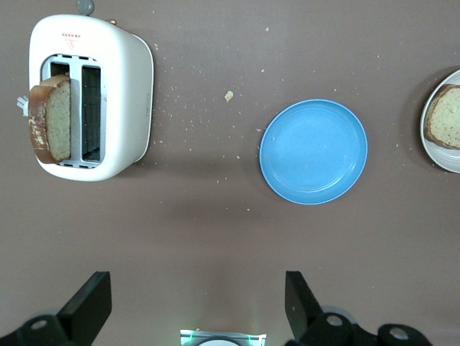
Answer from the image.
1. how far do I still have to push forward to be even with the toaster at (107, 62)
Approx. 0.233 m.
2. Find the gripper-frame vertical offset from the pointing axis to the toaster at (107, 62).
Up 0.176 m.
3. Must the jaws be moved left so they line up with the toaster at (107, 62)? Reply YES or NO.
YES
